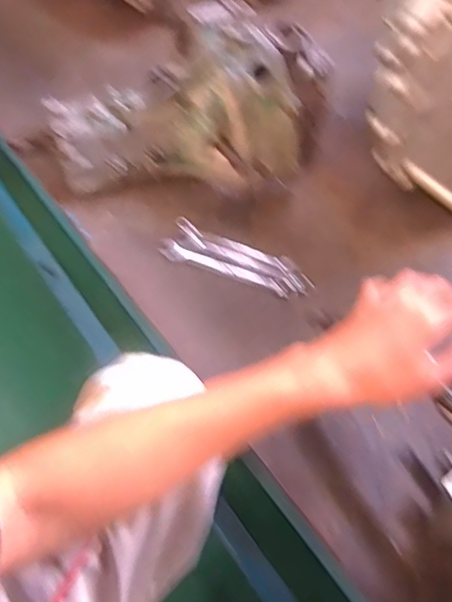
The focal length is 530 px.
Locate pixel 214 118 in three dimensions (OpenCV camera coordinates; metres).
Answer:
(-0.014, -0.235, 0.661)

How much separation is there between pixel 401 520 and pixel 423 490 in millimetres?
34

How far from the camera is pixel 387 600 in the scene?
463mm

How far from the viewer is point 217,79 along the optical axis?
653 mm

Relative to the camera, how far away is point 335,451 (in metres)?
0.548

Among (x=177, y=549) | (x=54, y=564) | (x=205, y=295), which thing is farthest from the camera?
(x=205, y=295)

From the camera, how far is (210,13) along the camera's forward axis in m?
0.701

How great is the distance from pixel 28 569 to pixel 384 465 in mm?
324

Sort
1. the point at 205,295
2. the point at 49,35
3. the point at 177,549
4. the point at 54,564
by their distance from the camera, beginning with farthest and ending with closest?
the point at 49,35
the point at 205,295
the point at 177,549
the point at 54,564

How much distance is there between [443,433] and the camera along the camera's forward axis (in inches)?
20.47

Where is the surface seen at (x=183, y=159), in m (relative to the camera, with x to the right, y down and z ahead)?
(-0.056, -0.192, 0.696)

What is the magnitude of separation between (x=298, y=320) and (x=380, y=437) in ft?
0.497

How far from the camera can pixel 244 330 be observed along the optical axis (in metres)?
0.618

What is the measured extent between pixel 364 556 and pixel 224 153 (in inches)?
18.78

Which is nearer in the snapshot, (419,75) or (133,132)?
(419,75)

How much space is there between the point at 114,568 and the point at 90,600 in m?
0.031

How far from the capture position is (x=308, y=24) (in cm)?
105.4

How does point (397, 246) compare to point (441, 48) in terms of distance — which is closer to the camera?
point (441, 48)

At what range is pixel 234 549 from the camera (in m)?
1.073

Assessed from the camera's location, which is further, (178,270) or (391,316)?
(178,270)

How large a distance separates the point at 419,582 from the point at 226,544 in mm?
685

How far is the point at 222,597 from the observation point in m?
1.041

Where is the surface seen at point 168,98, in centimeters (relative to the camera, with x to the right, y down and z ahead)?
(-7.4, -26.3, 66.3)
